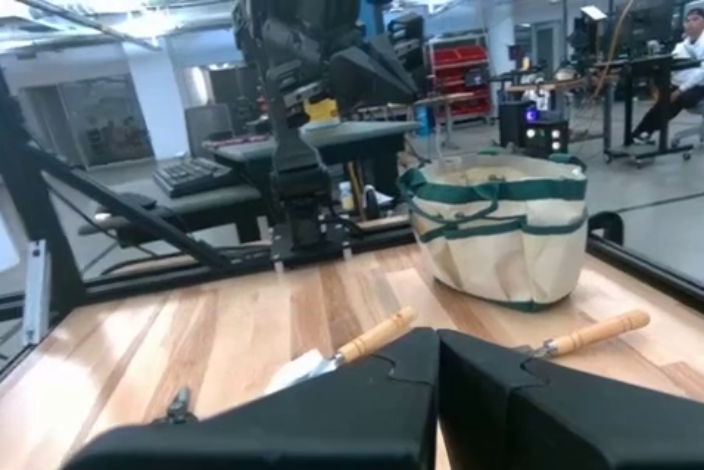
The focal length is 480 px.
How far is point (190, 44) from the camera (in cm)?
430.2
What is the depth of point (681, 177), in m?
4.02
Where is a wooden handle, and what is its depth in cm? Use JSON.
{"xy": [604, 330], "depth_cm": 43.2}
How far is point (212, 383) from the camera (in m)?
0.46
